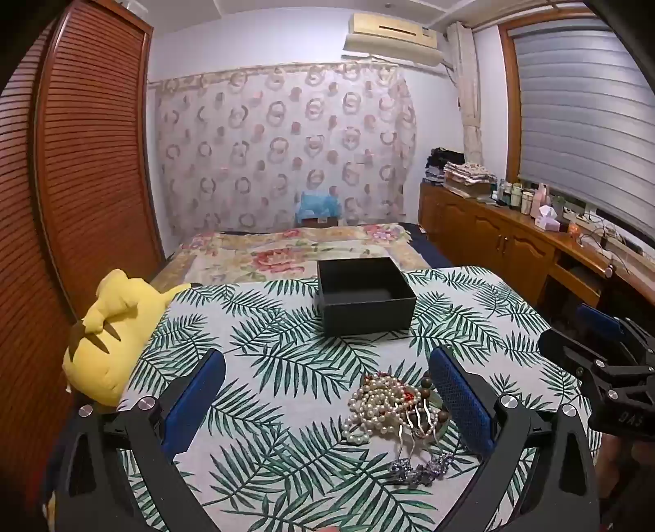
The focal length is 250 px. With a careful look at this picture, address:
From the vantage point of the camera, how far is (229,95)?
156.8 cm

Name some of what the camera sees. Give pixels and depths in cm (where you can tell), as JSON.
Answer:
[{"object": "pearl necklace", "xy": [379, 403]}, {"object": "wooden cabinet", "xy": [512, 233], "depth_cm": 118.1}, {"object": "floral bed", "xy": [303, 252], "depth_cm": 129.7}, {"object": "yellow plush toy", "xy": [109, 336]}, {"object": "open black box", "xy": [364, 297]}, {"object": "louvered wardrobe", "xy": [82, 164]}]

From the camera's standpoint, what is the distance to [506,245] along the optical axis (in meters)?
1.23

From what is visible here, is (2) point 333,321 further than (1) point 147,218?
No

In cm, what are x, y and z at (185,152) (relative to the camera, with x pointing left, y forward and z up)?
(122.5, 172.0, 109.2)

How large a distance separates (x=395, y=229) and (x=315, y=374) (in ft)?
4.60

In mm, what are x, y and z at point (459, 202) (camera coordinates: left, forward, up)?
(-1001, 1655, 577)

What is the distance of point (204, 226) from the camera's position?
2078 mm

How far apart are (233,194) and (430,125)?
6.277 feet

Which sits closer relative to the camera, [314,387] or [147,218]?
[314,387]

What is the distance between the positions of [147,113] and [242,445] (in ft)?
8.42

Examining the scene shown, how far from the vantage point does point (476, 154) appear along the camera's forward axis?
5.581 feet

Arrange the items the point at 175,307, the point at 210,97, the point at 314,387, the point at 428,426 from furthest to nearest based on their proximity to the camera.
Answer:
the point at 210,97 > the point at 175,307 > the point at 314,387 > the point at 428,426

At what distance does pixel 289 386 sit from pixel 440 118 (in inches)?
100.05

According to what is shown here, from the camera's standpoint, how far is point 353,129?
1.88 metres

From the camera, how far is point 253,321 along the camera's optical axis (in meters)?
0.37

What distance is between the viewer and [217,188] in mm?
1939

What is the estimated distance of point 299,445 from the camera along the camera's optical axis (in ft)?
0.68
